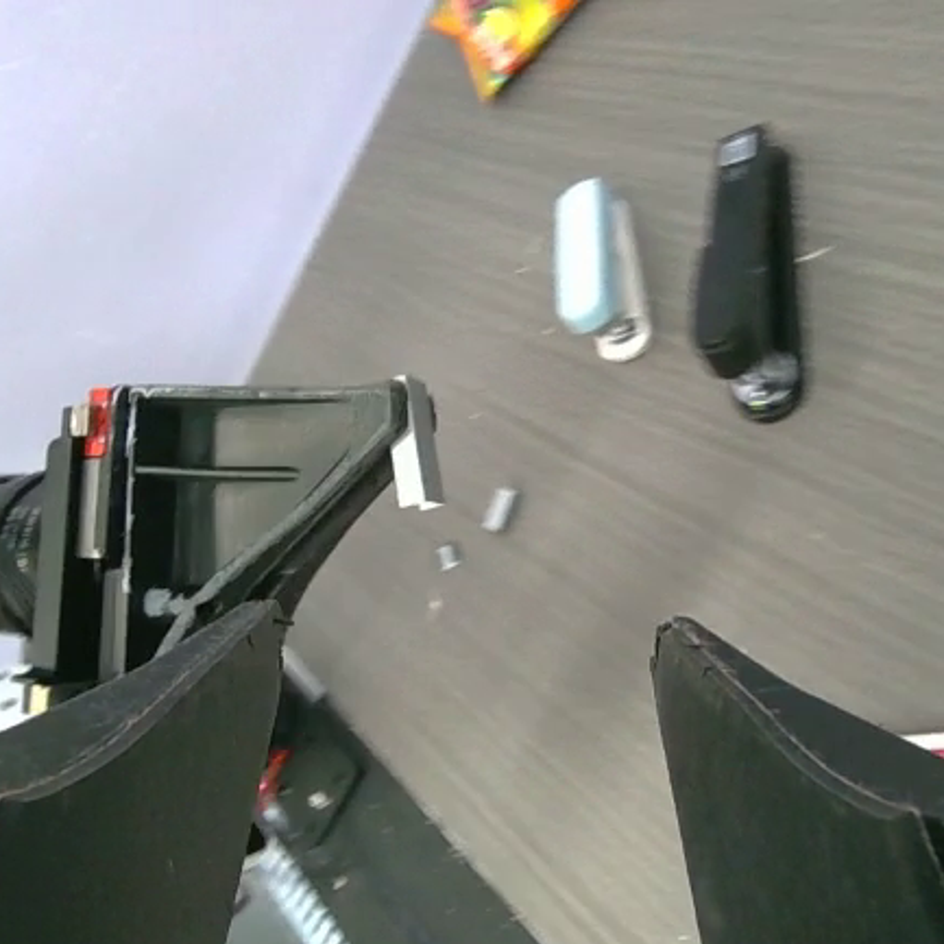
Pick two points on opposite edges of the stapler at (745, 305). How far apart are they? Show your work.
Real size ~ 14.6 cm
Endpoints: (732, 136), (754, 418)
Size in the image = sqrt((754 - 732)**2 + (418 - 136)**2) = 283 px
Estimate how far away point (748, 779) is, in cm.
9.7
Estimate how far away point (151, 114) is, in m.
0.661
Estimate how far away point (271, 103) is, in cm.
70.9
